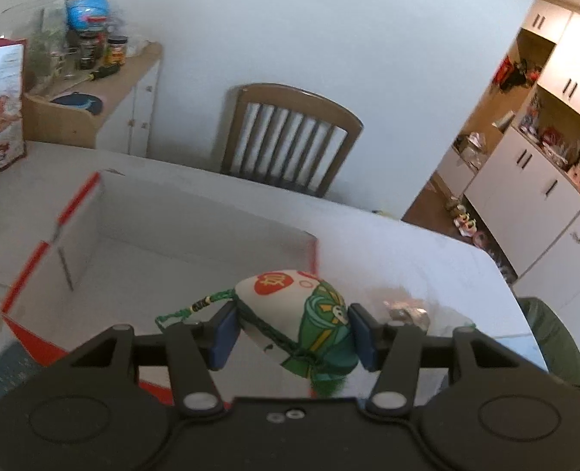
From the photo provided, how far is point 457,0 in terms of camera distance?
32.67 inches

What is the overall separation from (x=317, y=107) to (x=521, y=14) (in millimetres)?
1025

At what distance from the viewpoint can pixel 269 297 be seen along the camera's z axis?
13.8 centimetres

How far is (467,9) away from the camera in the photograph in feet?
2.800

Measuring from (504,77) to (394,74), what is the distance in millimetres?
2210

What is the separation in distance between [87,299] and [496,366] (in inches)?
15.28

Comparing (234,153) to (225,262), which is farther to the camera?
(234,153)

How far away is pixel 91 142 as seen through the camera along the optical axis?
1.654 feet

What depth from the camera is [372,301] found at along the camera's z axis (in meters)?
0.488

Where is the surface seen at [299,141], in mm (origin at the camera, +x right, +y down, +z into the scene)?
(36, -348, 1158)

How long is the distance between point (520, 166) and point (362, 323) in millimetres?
2622

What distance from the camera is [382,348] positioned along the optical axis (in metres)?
0.097

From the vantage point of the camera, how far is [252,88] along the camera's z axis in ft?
3.074

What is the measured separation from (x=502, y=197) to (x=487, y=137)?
65.9 centimetres

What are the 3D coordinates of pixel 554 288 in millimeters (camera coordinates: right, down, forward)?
(1762, 352, 1587)

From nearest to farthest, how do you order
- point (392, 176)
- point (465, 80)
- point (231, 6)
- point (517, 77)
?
1. point (231, 6)
2. point (465, 80)
3. point (392, 176)
4. point (517, 77)

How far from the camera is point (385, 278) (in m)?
0.538

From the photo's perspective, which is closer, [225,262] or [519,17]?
[225,262]

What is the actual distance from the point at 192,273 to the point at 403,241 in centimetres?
43.3

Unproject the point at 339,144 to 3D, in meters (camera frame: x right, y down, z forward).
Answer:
(0.182, -0.338, 1.153)

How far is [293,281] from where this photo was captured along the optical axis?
0.479 feet

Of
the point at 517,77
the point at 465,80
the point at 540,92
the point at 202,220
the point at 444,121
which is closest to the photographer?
the point at 202,220

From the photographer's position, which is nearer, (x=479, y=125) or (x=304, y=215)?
(x=304, y=215)
